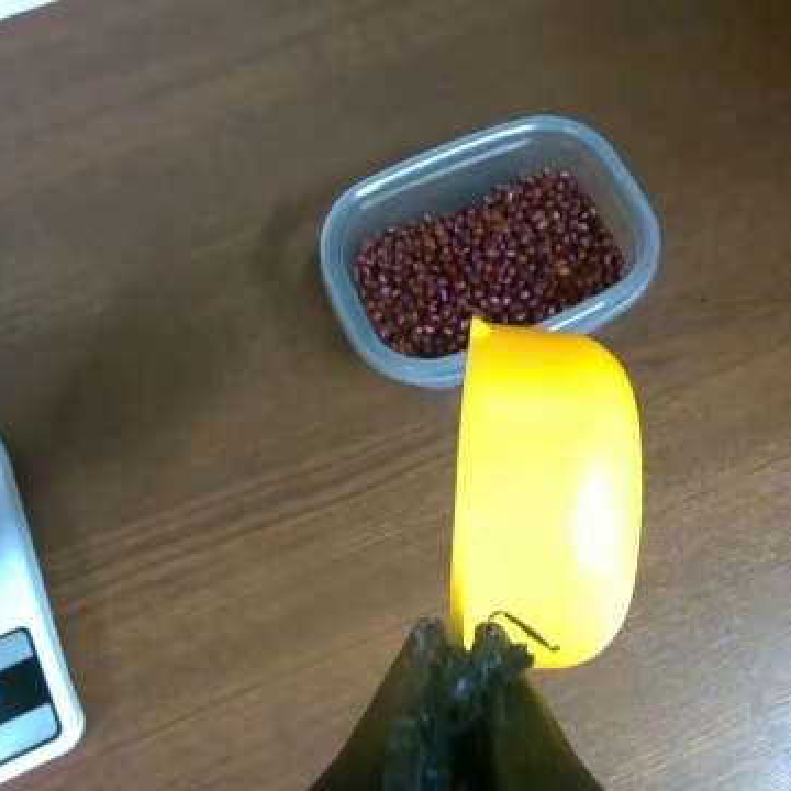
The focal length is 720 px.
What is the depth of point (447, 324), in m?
0.368
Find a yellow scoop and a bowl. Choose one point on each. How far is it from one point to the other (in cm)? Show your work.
Yellow scoop: pixel (548, 508), depth ≈ 9.6 cm
Bowl: pixel (444, 179), depth ≈ 37.7 cm
Difference across the image ≈ 13.1 cm
Depth difference = 37.7 - 9.6 = 28.1 cm
Total distance = sqrt(difference across the image^2 + depth difference^2) = sqrt(13.1^2 + 28.1^2) = 31.0 cm
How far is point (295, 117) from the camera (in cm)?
47.0
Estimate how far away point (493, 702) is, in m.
0.070
